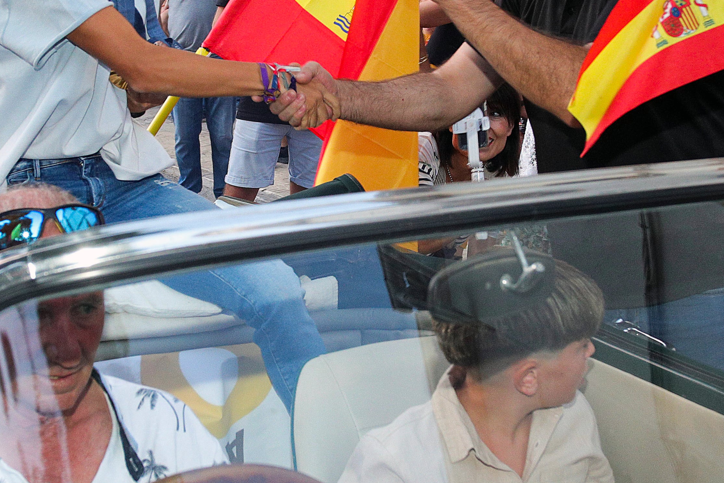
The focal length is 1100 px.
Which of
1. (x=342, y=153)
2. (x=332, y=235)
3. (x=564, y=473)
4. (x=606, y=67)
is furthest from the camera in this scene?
(x=342, y=153)

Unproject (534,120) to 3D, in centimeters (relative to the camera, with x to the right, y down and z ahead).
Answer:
(42, -30, 280)

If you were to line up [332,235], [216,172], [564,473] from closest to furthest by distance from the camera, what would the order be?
[332,235] → [564,473] → [216,172]

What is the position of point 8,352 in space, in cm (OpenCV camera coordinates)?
(-42, 13, 128)

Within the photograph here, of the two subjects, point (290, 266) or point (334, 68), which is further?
point (334, 68)

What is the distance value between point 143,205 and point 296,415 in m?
1.37

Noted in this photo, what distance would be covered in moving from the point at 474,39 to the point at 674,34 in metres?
0.51

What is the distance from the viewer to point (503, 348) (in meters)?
1.61

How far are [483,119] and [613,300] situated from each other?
7.31 ft

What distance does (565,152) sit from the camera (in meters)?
2.69

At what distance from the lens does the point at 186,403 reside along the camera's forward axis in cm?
155

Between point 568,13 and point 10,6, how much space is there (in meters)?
1.35

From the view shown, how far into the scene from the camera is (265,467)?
1.50m

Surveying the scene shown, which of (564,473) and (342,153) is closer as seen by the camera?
(564,473)

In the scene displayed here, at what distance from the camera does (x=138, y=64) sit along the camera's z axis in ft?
8.68

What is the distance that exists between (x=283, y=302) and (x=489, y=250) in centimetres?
29

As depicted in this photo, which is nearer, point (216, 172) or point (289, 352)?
point (289, 352)

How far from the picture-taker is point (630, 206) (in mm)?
1604

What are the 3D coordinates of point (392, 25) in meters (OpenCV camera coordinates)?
(0.10, -0.70, 3.60)

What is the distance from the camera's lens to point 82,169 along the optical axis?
9.05 feet

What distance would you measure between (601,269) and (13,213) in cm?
87

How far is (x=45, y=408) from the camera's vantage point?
52.9 inches

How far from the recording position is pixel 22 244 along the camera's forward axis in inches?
54.8
